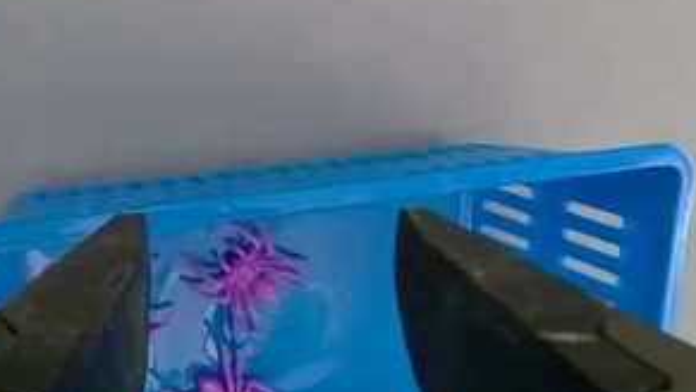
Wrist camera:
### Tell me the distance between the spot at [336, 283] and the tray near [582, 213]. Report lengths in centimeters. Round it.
about 6 centimeters

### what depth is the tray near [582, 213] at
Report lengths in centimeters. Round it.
about 20 centimeters

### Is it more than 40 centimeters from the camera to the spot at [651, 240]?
no

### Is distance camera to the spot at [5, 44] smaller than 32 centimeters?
yes

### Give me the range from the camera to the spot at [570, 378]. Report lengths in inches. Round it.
about 3 inches

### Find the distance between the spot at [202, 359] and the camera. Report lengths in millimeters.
about 200 millimeters

